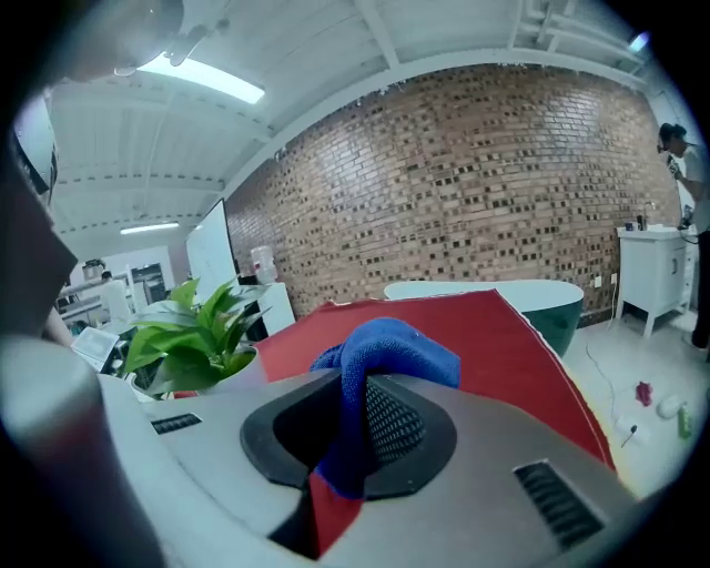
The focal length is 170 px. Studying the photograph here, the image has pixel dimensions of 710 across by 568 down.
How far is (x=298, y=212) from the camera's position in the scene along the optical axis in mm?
1952

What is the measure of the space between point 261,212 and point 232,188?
1.18 metres

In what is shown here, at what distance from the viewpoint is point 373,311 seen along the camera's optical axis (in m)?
0.53

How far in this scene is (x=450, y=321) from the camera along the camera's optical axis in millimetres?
362

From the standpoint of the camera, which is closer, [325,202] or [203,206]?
[325,202]

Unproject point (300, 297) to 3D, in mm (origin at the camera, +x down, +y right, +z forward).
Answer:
(211, -692, 2256)

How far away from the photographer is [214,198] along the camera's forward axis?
3.03 m

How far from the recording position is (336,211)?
1.72 m

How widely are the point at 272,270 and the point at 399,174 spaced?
1872 millimetres

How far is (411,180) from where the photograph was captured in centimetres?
132.2

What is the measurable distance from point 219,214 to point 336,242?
4.176 ft

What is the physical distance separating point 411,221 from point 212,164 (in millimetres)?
3522

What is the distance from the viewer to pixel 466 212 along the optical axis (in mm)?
1187

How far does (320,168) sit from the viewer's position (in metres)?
1.69

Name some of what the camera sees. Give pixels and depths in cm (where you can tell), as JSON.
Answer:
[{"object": "plant", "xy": [189, 333]}, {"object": "blue cloth", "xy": [383, 355], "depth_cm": 8.7}]

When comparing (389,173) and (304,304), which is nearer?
(389,173)

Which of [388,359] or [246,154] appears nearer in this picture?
[388,359]

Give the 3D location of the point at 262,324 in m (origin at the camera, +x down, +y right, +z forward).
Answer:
(0.613, -1.283, 2.253)
